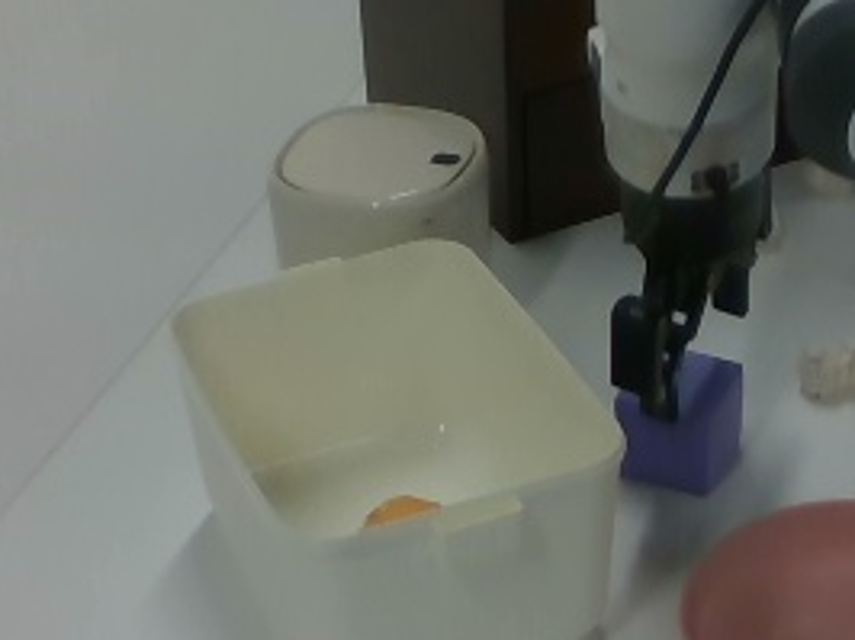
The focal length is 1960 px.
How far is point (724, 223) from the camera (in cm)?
101.3
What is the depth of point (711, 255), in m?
1.03
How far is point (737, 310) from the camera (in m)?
1.16
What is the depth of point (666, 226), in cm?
101.7
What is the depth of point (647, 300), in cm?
104.1
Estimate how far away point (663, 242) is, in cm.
102.7
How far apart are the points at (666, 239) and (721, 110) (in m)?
0.10
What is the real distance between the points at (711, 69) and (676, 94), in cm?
2.2
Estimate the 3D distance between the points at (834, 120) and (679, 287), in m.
0.21
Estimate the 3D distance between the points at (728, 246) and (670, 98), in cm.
11.2
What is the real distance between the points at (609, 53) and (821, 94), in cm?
14.0
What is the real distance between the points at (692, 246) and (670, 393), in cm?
10.6
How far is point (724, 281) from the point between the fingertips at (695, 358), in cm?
4.9
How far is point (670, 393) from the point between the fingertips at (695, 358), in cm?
5.6
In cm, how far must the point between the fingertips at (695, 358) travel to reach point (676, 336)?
7.6
